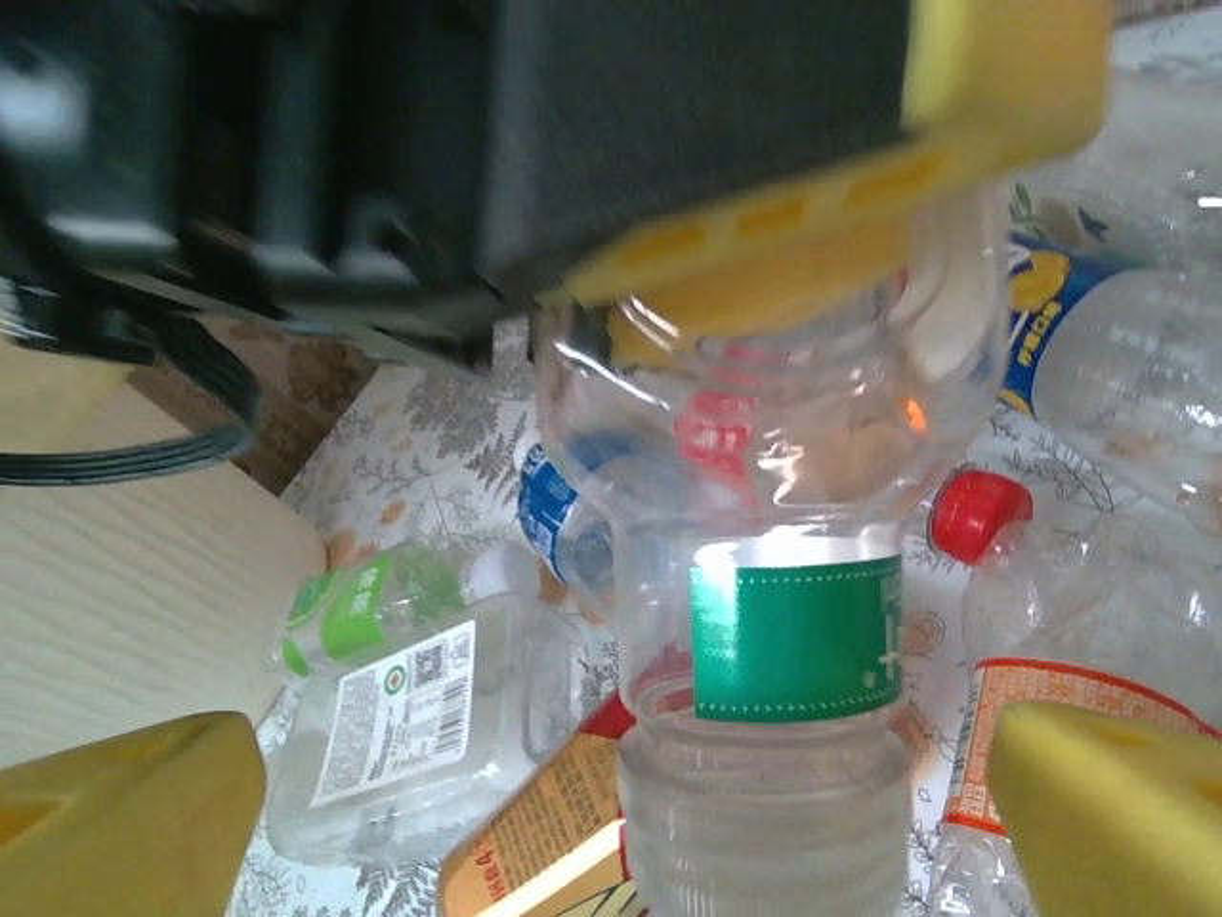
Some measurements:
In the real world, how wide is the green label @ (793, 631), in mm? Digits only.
19
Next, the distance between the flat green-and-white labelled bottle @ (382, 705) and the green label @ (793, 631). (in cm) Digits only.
26.9
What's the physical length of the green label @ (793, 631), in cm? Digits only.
2.8
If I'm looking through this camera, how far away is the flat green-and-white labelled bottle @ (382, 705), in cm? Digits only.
31.8
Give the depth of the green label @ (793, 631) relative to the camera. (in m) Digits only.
0.094
